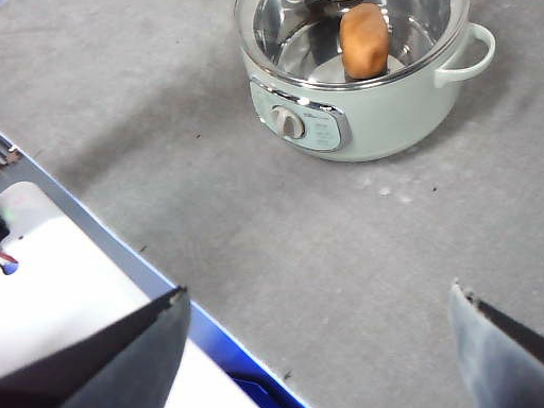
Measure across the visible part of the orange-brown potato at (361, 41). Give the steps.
True size ≈ 5.1 cm
Edge pixels: (340, 41), (388, 41)
Size in pixels = 388 - 340 = 48 px
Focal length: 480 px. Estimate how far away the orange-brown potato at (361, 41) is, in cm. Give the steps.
Depth = focal length · true size / size in pixels = 480 · 5.1 / 48 = 51.0 cm
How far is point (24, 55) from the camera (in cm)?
71.4
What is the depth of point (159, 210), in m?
0.552
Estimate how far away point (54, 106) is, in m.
0.654
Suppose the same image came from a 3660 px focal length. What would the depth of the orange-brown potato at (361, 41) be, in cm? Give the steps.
Depth = focal length · true size / size in pixels = 3660 · 5.1 / 48 = 388.9 cm
